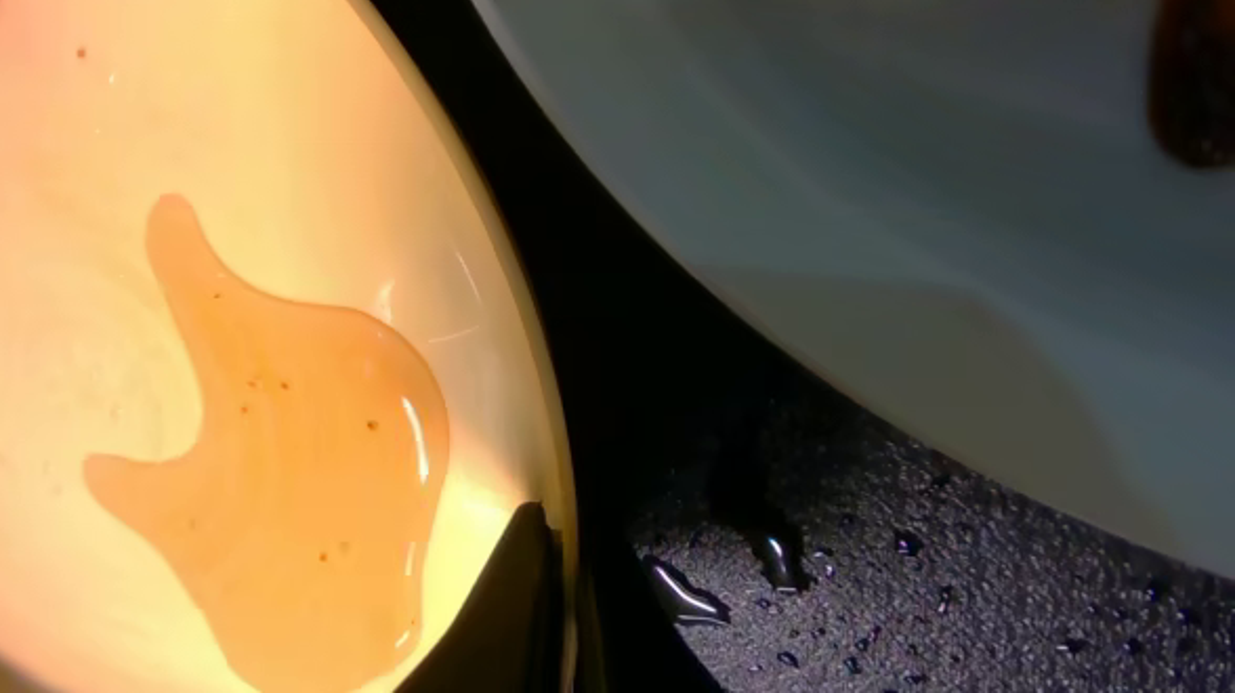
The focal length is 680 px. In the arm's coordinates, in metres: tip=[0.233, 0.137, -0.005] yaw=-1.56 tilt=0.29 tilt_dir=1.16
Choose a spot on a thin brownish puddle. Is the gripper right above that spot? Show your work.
Thin brownish puddle: pixel (292, 442)
Where the gripper would land: (555, 562)
Offset right in the image ≈ -0.039 m
Offset up in the image ≈ 0.014 m
Image right, in the arm's axes = (cos(yaw), sin(yaw)) = (cos(-1.56), sin(-1.56)) = (0.011, -1.000)
Image up, in the arm's axes = (-sin(yaw), cos(yaw)) = (1.000, 0.011)
Move = offset right × image right + offset up × image up = -0.039 × (0.011, -1.000) + 0.014 × (1.000, 0.011) = (0.014, 0.039) m
Goal = tip + move = (0.233, 0.137) + (0.014, 0.039) = (0.247, 0.176) m
Distance to move = √(0.014² + 0.039²) = 0.041 m
Lined up (within 0.02 m)? 0.041 ≥ 0.02, so no
